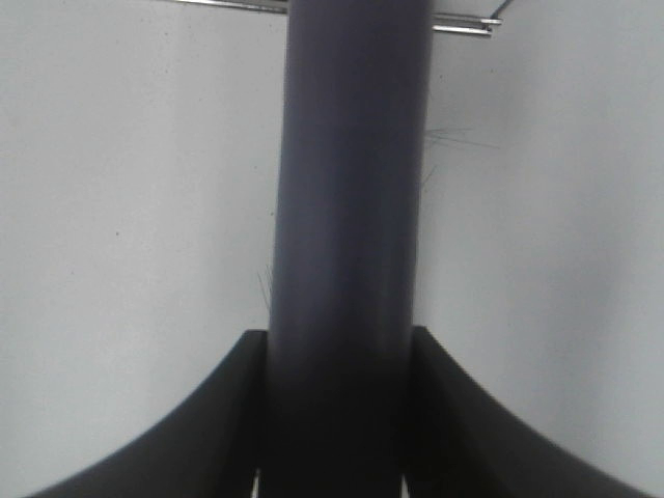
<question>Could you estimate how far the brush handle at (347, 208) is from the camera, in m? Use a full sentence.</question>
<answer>The distance from the camera to the brush handle at (347, 208) is 0.095 metres.</answer>
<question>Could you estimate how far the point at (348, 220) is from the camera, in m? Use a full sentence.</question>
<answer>The distance from the camera to the point at (348, 220) is 0.095 metres.</answer>
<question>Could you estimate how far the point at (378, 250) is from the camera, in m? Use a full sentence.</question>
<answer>The distance from the camera to the point at (378, 250) is 0.097 metres.</answer>
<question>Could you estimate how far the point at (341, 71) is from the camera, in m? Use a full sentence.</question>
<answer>The distance from the camera to the point at (341, 71) is 0.095 metres.</answer>
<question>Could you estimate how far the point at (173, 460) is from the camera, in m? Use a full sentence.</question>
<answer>The distance from the camera to the point at (173, 460) is 0.069 metres.</answer>
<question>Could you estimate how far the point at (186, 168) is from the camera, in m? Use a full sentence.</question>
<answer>The distance from the camera to the point at (186, 168) is 0.217 metres.</answer>
